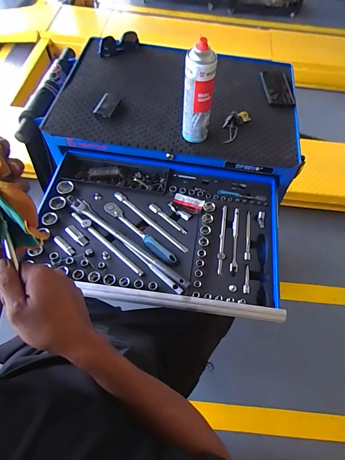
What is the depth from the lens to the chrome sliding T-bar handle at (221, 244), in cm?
70.9
